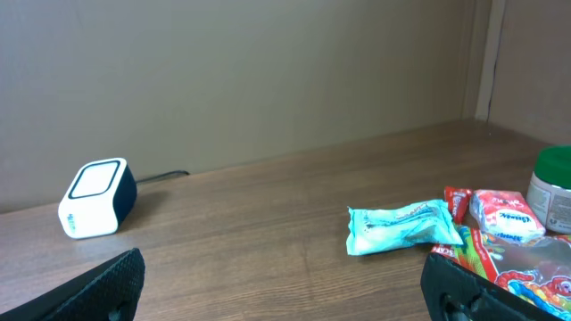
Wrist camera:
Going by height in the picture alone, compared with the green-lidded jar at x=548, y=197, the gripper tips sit lower.
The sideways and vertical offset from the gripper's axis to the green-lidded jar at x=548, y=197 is 29.7 cm to the right and 10.2 cm down.
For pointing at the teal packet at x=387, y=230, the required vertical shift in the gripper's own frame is down.
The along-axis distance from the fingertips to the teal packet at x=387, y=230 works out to 19.7 cm.
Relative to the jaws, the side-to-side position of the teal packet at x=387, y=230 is 11.9 cm to the right.
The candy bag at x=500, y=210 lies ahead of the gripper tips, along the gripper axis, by 20.7 cm.
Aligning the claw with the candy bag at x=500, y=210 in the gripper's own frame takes 25.1 cm to the right and 12.1 cm down.
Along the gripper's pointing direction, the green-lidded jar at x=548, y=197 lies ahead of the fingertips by 20.6 cm.
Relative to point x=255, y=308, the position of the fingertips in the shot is higher.
